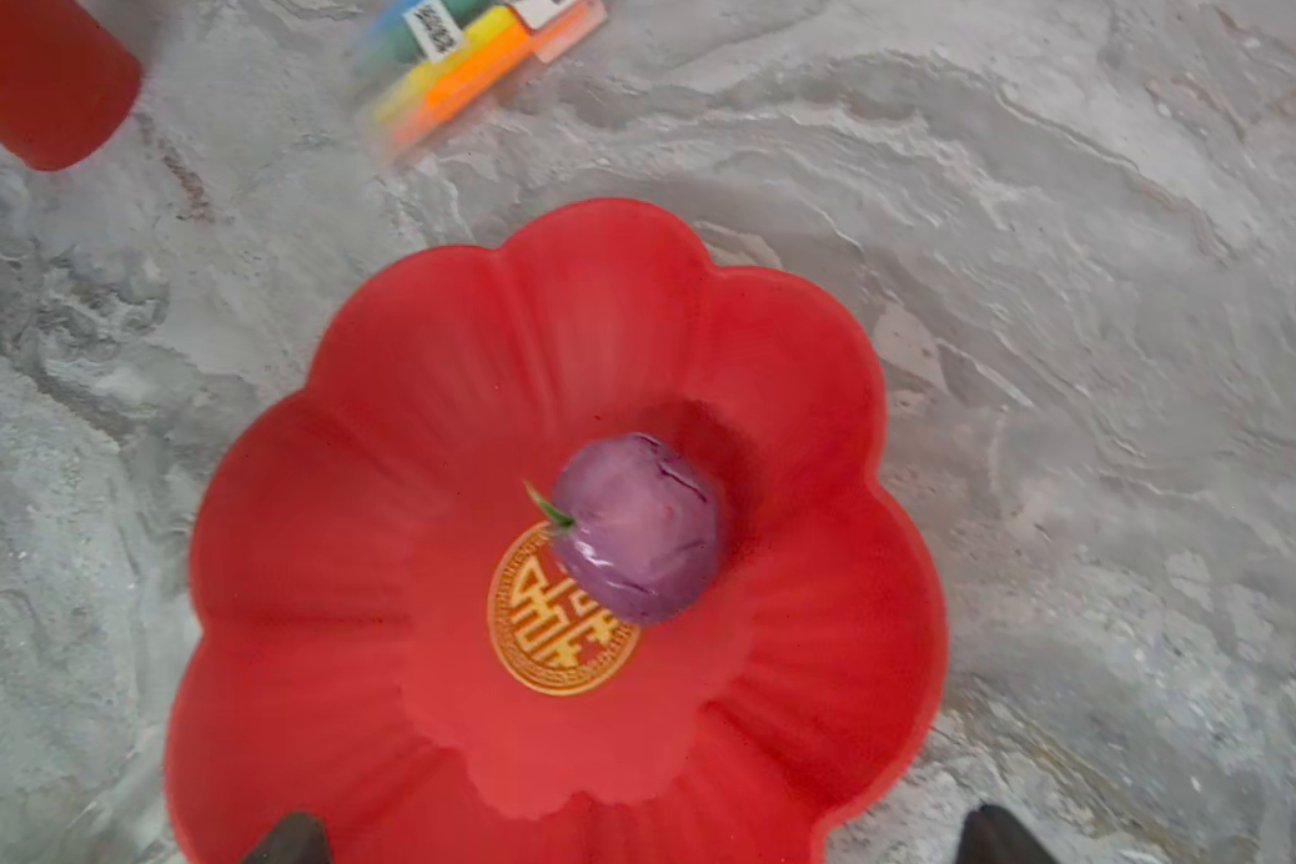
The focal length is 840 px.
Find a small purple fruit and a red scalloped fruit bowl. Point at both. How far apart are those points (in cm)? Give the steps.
Small purple fruit: pixel (638, 535), depth ≈ 25.6 cm
Red scalloped fruit bowl: pixel (581, 847), depth ≈ 26.6 cm
Offset in the image plane ≈ 9.6 cm
Depth offset = 26.6 - 25.6 = 1.0 cm
Straight-line distance = √(offset in the image plane² + depth offset²) = √(9.6² + 1.0²) = 9.7 cm
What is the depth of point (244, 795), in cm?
26.8
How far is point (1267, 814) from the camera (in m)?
0.229
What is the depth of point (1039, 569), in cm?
27.0
